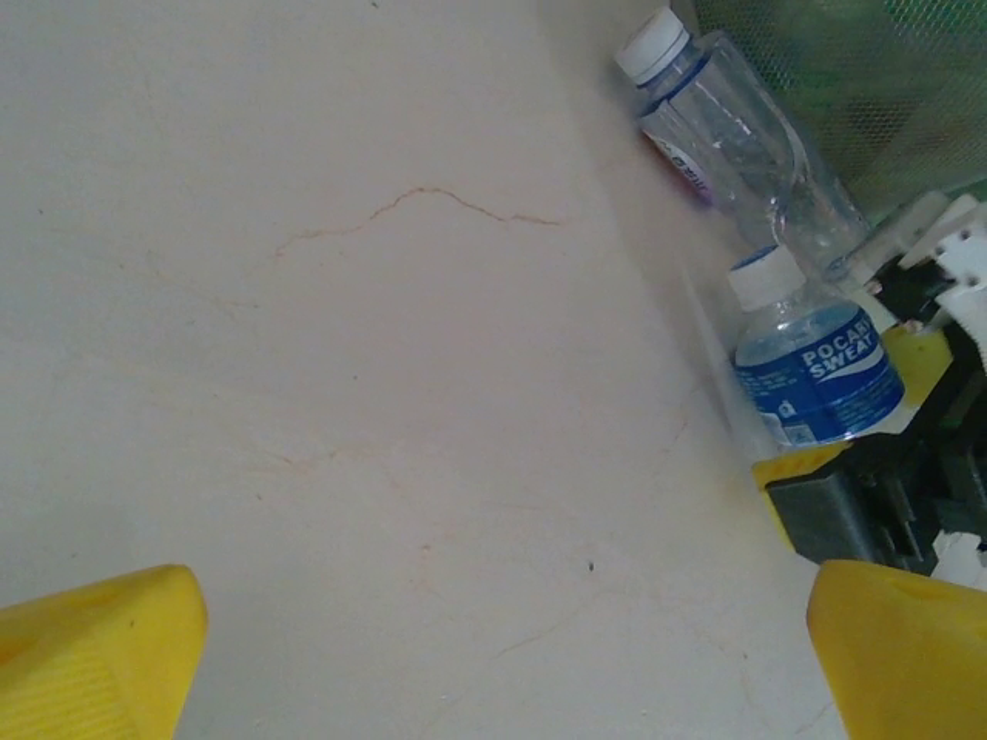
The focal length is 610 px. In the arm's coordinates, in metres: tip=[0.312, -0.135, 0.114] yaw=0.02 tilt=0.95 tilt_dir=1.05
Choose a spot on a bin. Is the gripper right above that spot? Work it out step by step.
Bin: pixel (878, 62)
Spot straight below the gripper: (299, 586)
Gap right in the image ≈ 0.225 m
Gap up in the image ≈ 0.236 m
Image right, in the arm's axes = (cos(yaw), sin(yaw)) = (cos(0.02), sin(0.02)) = (1.000, 0.020)
Image up, in the arm's axes = (-sin(yaw), cos(yaw)) = (-0.020, 1.000)
Move = gap right × image right + gap up × image up = 0.225 × (1.000, 0.020) + 0.236 × (-0.020, 1.000) = (0.220, 0.240) m
Target = tip + move = (0.312, -0.135) + (0.220, 0.240) = (0.532, 0.105) m
Distance to move = √(0.220² + 0.240²) = 0.326 m
Lined up (within 0.02 m)? 0.326 ≥ 0.02, so no
